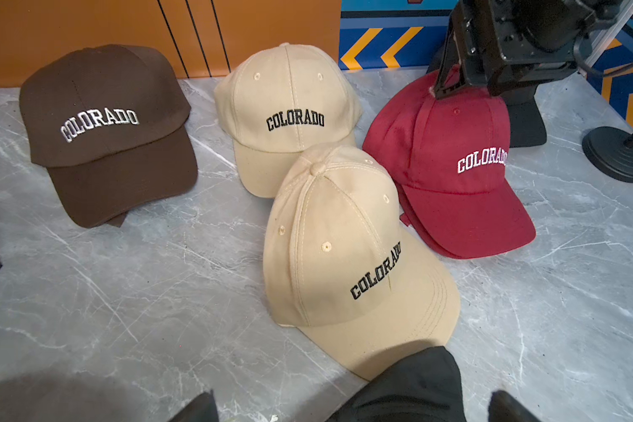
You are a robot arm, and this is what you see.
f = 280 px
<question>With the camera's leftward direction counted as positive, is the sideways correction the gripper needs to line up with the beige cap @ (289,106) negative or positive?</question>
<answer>positive</answer>
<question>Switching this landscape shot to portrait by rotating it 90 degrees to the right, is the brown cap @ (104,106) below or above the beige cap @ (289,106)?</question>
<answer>above</answer>
